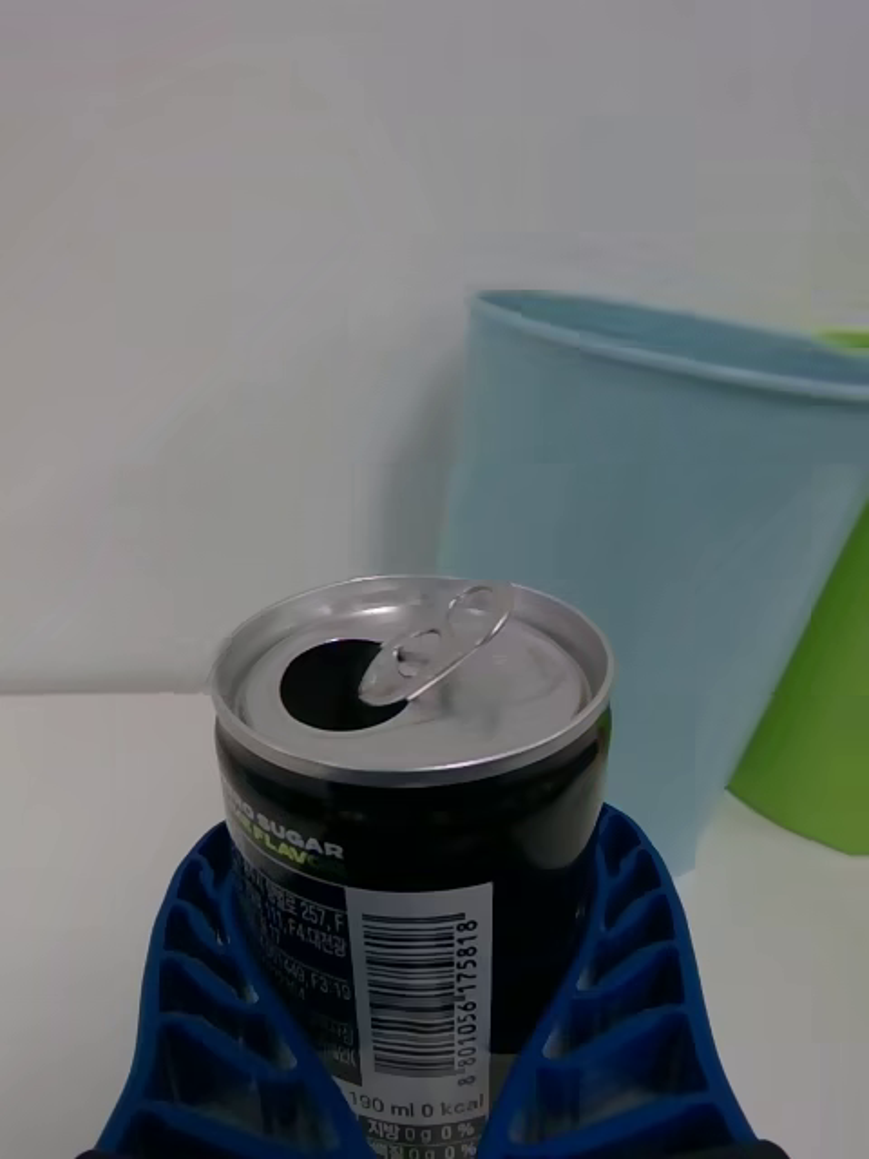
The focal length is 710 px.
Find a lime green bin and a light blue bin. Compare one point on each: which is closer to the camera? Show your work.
Lime green bin: pixel (810, 757), depth ≈ 34.0 cm
Light blue bin: pixel (705, 504), depth ≈ 21.3 cm
Depths: 21.3 < 34.0
Closer: light blue bin
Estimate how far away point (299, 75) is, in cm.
27.1
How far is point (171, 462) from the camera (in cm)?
33.1
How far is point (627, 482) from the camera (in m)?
0.22
